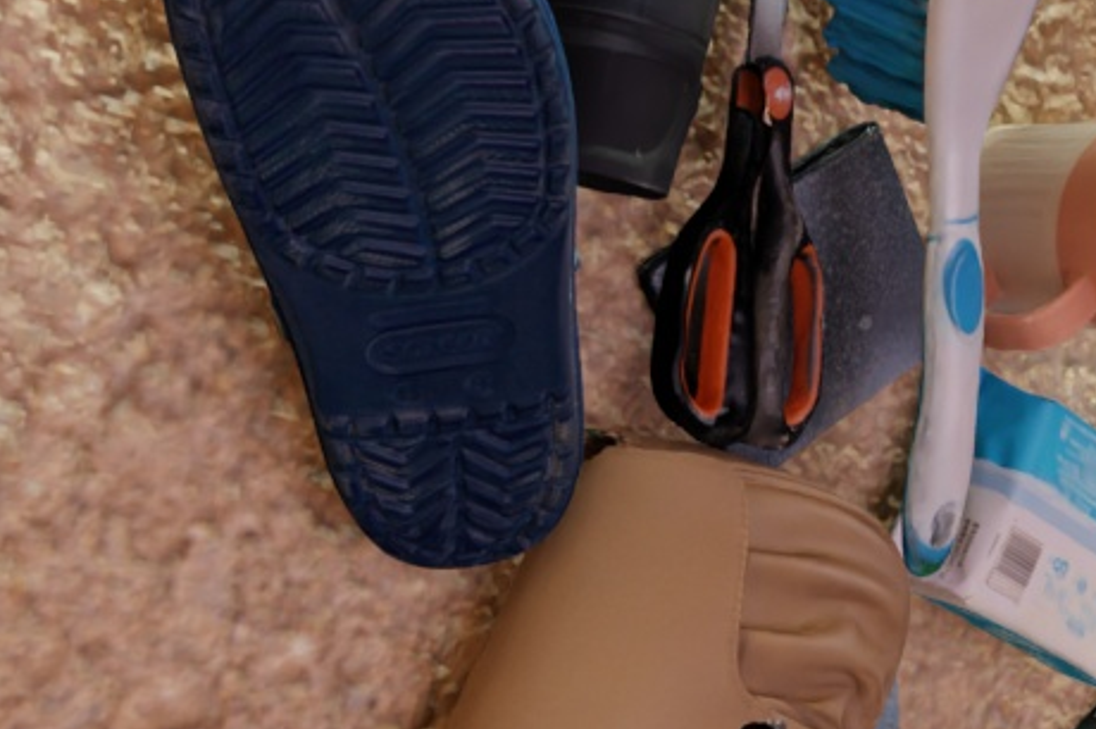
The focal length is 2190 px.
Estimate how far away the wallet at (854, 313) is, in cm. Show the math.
Opposite edges: (655, 350), (903, 184)
Actual span ≈ 11.3 cm
Apparent span = √((903 - 655)² + (350 - 184)²) = 298 px
Distance from the camera = focal length · actual span / apparent span = 2190 · 11.3 / 298 = 83.0 cm
